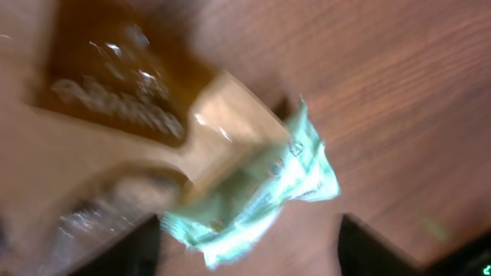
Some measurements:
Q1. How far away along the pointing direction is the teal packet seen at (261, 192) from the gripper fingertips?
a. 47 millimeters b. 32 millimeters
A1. b

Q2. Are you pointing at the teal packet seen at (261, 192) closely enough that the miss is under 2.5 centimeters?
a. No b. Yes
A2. b

